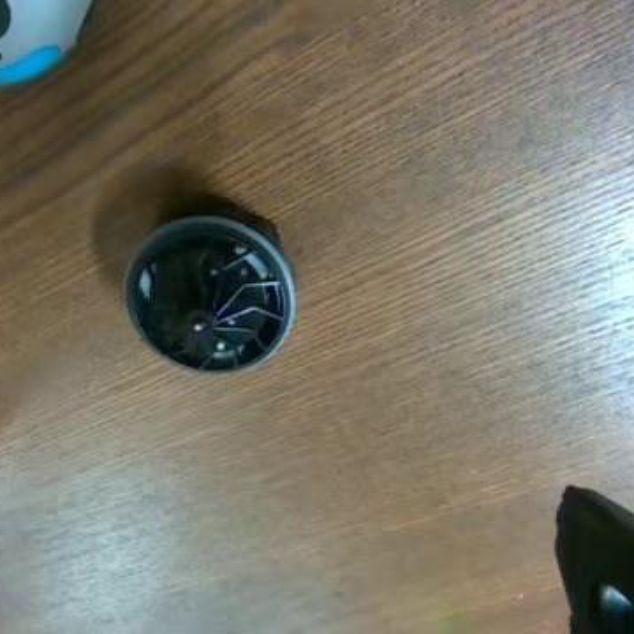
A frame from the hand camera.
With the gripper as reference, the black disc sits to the left.
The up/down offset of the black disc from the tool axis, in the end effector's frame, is 0.6 cm up.
